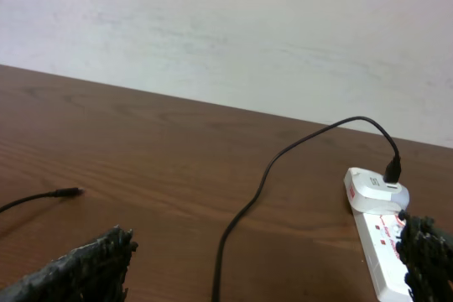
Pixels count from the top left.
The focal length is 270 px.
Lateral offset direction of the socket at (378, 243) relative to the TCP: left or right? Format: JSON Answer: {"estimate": "right"}
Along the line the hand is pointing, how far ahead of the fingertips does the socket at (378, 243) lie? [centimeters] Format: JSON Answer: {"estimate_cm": 14.7}
